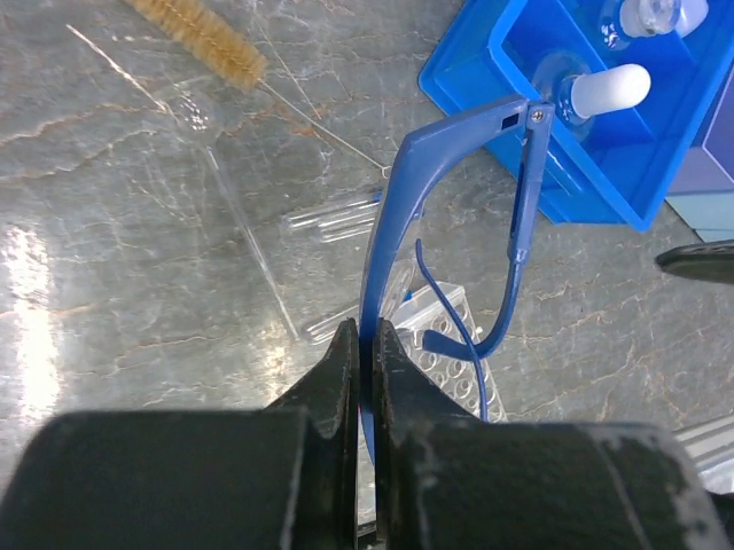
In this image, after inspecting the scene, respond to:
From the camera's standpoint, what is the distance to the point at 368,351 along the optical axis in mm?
121

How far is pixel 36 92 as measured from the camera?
23.1 cm

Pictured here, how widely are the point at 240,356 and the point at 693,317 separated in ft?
1.765

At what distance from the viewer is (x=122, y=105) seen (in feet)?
0.816

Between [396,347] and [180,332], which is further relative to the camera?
[180,332]

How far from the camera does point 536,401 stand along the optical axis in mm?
430

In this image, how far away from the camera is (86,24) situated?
0.778 ft

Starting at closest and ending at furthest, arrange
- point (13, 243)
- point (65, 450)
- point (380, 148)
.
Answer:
point (65, 450), point (13, 243), point (380, 148)

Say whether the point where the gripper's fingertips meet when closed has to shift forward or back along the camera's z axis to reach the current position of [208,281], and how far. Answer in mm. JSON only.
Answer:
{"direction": "forward", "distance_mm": 131}

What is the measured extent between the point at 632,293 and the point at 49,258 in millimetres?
515

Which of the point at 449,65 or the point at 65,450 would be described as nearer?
the point at 65,450

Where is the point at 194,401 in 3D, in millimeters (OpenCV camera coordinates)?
(-114, 79, 284)

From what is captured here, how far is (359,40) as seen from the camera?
0.308 meters

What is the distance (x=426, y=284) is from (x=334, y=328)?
82mm

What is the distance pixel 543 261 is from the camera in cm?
41.3

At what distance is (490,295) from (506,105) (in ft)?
0.973

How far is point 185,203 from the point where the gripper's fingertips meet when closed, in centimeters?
17.5

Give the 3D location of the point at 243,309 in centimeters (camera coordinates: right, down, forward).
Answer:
(-8.4, 2.2, 29.2)

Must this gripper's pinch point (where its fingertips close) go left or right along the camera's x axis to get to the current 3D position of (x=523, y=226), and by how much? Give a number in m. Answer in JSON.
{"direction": "right", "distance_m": 0.043}

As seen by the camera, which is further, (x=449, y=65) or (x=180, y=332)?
(x=449, y=65)

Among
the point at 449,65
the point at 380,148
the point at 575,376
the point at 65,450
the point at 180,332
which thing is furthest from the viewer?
the point at 575,376

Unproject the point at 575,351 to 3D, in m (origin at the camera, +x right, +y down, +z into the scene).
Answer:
(0.202, 0.075, 0.448)

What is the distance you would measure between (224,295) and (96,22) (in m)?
0.165

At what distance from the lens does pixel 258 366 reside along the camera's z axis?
301 millimetres

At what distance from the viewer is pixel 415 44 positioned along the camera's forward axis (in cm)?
32.9

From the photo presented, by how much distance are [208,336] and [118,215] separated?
88 millimetres

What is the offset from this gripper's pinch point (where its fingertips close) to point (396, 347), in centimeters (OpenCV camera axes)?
(0.8, 0.0, -3.2)
